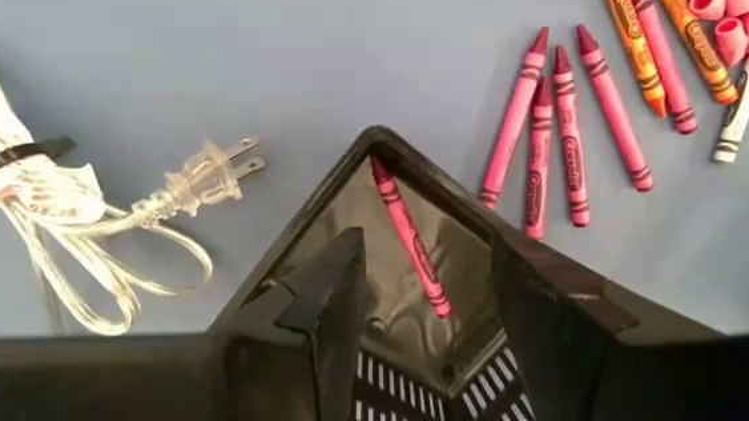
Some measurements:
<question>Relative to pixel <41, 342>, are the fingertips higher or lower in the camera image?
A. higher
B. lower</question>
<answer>A</answer>
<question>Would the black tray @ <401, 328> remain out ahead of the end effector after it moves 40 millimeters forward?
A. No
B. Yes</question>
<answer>B</answer>
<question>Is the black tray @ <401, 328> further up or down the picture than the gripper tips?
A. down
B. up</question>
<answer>A</answer>
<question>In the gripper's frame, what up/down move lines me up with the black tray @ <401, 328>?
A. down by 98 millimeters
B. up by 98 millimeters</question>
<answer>A</answer>
